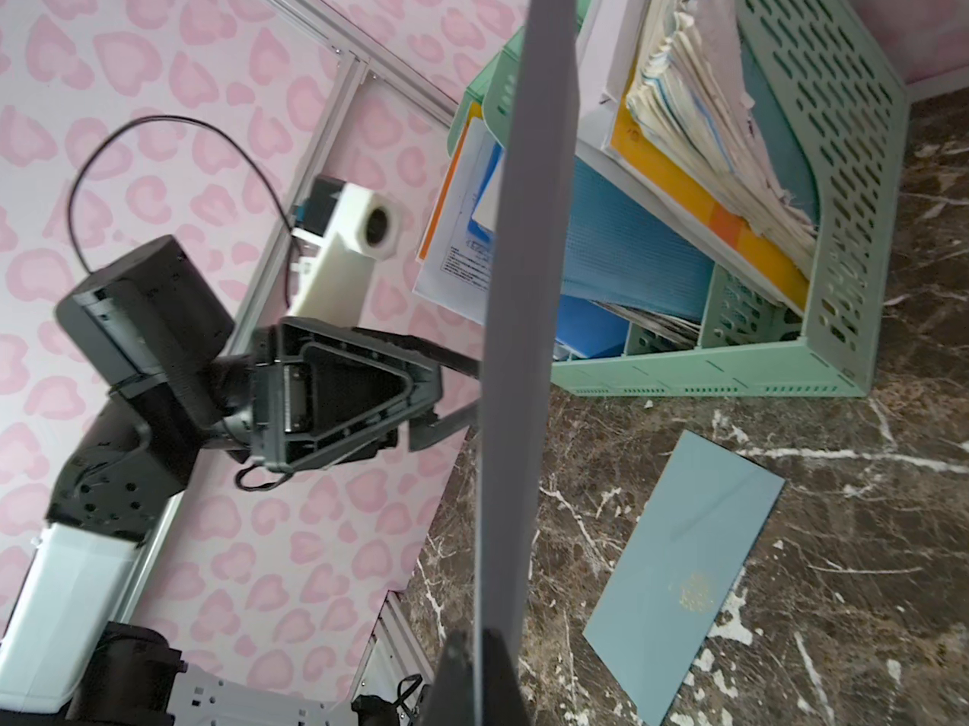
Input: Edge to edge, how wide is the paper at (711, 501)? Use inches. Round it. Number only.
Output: 4
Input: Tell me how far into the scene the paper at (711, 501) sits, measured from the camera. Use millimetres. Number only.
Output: 454
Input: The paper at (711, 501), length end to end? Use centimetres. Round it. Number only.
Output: 22
